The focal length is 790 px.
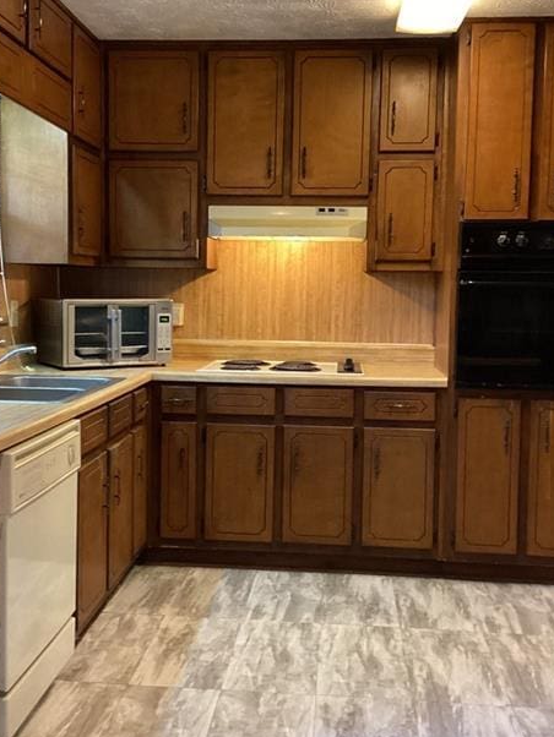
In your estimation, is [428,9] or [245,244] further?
[245,244]

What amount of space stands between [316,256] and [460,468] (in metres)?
1.37

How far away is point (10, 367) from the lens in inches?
138

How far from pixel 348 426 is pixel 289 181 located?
1228 millimetres

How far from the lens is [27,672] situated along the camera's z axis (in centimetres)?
230

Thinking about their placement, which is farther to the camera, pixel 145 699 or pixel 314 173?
pixel 314 173

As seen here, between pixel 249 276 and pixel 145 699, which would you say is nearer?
pixel 145 699

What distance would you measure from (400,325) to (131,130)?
5.59ft

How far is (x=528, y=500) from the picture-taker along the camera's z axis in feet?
11.8

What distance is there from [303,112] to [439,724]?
8.95ft

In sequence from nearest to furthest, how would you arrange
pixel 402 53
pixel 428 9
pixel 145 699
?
1. pixel 145 699
2. pixel 428 9
3. pixel 402 53

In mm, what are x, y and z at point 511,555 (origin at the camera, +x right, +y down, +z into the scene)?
(1064, 847, 3638)

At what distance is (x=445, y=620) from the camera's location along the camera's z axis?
3.23 meters

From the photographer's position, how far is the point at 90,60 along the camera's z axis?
366 centimetres

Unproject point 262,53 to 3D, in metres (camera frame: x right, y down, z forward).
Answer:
(-0.07, -1.53, 3.79)

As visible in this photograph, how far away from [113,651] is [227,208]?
2.10m

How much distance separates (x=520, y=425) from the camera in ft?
11.7

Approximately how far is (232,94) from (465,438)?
1986 millimetres

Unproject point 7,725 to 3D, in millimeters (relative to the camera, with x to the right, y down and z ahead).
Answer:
(-731, 970, 2153)

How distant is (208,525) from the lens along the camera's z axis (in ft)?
12.3

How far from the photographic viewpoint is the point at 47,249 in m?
3.56

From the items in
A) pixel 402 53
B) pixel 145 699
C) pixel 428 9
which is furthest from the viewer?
pixel 402 53

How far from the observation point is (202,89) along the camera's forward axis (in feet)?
12.6
